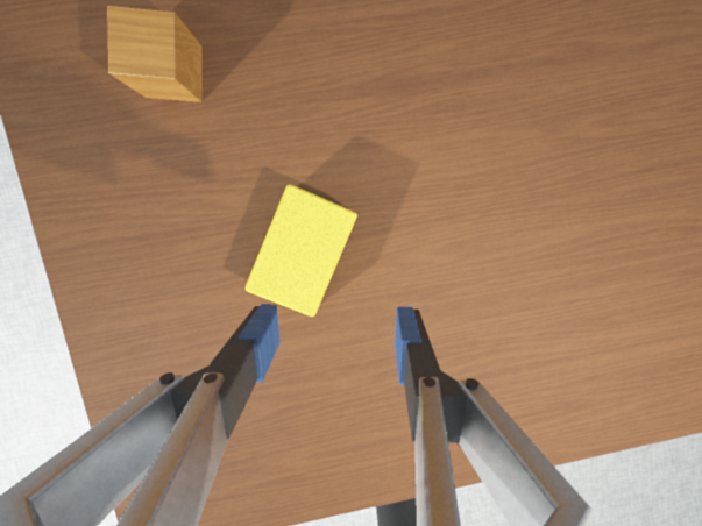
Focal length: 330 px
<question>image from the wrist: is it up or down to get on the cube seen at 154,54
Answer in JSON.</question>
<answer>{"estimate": "up"}</answer>
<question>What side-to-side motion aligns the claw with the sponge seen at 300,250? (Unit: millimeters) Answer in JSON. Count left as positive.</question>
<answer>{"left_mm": 48}</answer>
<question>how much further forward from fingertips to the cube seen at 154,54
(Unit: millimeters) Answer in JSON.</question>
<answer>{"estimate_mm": 159}</answer>
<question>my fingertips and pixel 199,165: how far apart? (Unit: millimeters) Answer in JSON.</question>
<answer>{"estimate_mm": 253}</answer>
